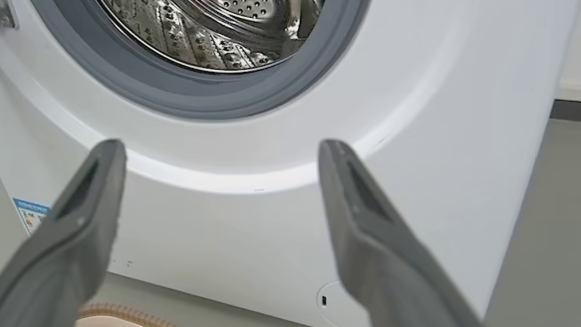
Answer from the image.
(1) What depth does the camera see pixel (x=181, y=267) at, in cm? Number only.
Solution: 63.6
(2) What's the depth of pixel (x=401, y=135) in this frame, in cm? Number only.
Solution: 42.7
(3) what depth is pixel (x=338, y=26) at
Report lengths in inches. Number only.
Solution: 15.7
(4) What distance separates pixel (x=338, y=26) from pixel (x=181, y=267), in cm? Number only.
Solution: 38.7
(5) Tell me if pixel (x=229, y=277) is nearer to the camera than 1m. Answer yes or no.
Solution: yes
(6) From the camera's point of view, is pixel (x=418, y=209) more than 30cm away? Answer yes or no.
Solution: yes
